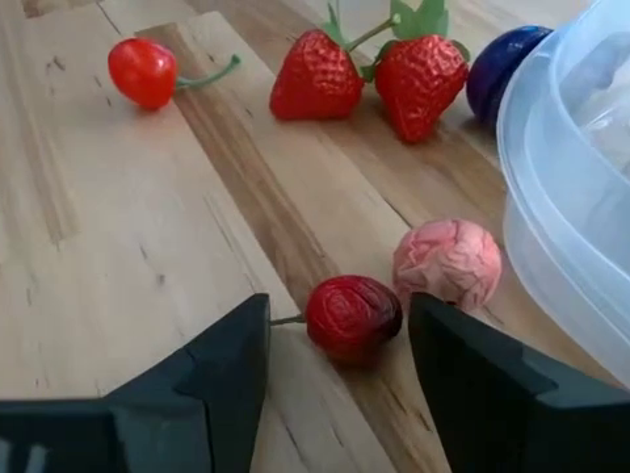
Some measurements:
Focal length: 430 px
Q1. Range to the dark red wrinkled berry at (355, 315)? A rough figure will do.
A1. about 10 cm

Q2. What's the camera's distance to the cherry at (146, 70)? A rough figure will do.
A2. about 16 cm

Q3. Please estimate how far the cherry at (146, 70) lies from the dark red wrinkled berry at (355, 315). A rough figure will do.
A3. about 12 cm

